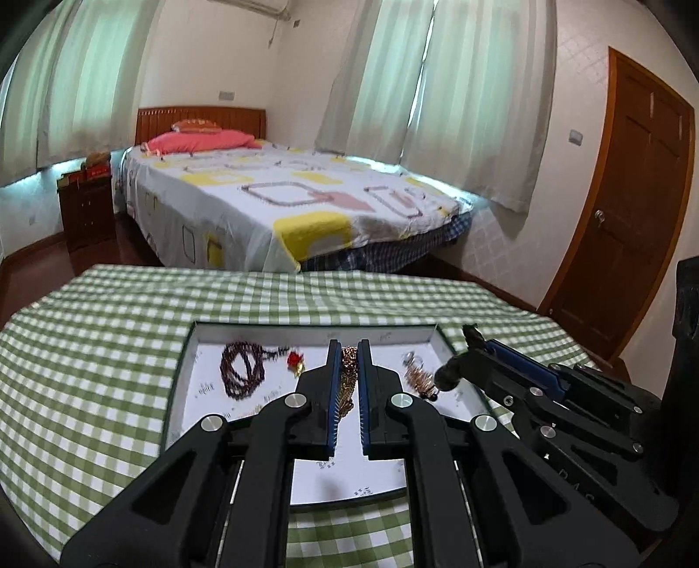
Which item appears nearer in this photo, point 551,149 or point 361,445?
point 361,445

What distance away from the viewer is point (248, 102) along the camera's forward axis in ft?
7.075

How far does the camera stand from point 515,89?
1.066m

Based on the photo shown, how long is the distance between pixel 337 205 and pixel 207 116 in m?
2.156

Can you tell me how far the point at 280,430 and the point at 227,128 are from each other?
2.780 metres

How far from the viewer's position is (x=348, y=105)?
1.732m

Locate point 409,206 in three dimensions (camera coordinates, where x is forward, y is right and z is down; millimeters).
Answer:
(1081, 248, -314)

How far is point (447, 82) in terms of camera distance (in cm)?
129.1

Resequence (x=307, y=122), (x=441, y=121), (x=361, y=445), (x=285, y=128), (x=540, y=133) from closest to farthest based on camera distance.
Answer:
(x=361, y=445) < (x=540, y=133) < (x=441, y=121) < (x=307, y=122) < (x=285, y=128)

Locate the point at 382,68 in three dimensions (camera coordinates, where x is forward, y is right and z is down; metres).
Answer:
(1.481, 0.228, -1.533)

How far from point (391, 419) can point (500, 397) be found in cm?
6.7

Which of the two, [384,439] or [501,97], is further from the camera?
[501,97]

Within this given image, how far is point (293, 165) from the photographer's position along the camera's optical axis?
4.093 feet

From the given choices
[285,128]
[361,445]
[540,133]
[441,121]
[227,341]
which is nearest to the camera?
[361,445]

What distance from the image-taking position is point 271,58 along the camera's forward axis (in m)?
2.014

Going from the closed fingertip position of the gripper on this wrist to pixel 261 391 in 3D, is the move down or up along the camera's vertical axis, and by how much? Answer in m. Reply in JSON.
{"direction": "down", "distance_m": 0.084}

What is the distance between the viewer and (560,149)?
108.4cm

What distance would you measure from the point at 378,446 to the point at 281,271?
476 millimetres

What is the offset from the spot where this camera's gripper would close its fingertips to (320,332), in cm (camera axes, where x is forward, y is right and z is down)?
(20.1, -3.7, 2.8)

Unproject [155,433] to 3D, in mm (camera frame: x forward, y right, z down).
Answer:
(180, -191, 148)

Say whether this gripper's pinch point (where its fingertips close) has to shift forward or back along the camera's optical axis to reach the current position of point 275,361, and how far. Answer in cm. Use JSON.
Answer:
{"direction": "forward", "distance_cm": 17.3}

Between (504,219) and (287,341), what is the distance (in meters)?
1.617

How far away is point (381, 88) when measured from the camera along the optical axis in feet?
5.082

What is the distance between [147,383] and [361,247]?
0.581m

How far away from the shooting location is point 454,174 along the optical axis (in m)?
1.483

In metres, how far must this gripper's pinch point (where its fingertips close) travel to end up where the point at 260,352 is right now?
0.208

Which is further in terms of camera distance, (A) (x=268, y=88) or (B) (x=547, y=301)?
(A) (x=268, y=88)
